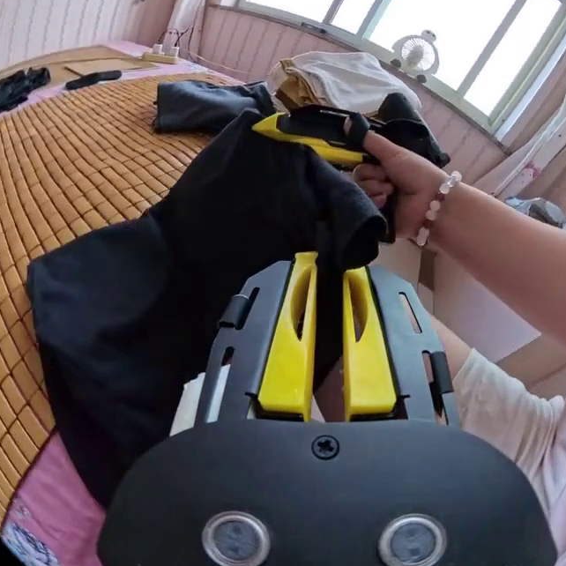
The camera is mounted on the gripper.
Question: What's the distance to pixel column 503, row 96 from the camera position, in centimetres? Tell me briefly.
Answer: Relative to the camera, pixel column 503, row 96 sits at a depth of 85 cm.

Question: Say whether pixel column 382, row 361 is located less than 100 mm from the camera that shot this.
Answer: Yes

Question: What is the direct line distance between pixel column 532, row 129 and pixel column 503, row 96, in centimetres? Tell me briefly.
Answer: Straight-line distance, pixel column 532, row 129 to pixel column 503, row 96: 33 cm.

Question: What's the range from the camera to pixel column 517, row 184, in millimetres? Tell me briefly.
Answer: The distance from the camera to pixel column 517, row 184 is 846 mm.

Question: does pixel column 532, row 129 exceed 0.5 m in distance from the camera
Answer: Yes

